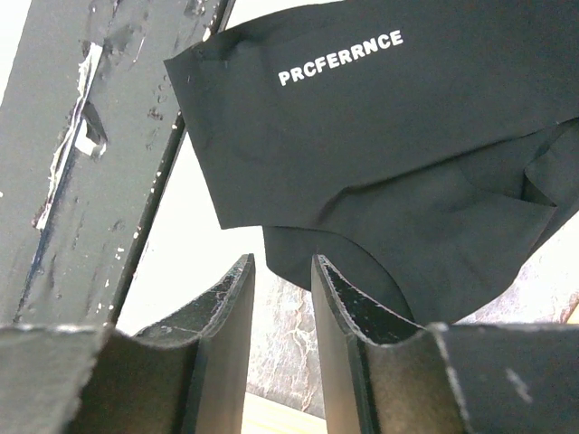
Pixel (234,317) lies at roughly 100 mm from the camera.
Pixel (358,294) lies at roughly 103 mm from the camera.
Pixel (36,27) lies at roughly 225 mm from the camera.
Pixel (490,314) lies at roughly 230 mm from the camera.
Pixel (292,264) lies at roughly 231 mm from the camera.
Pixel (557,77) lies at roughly 216 mm from the camera.
